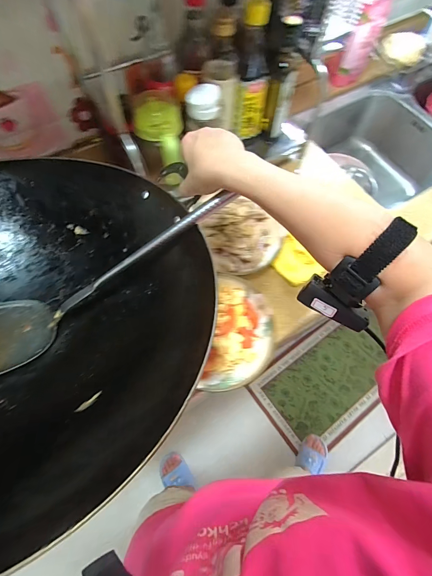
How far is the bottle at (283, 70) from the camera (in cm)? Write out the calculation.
Edge pixels: (296, 15), (272, 139)
Physical size ≈ 25.8 cm
Apparent size = √((296 - 272)² + (139 - 15)²) = 126 px
Focal length ≈ 290 px
Distance = focal length × physical size / apparent size = 290 × 25.8 / 126 = 59.4 cm
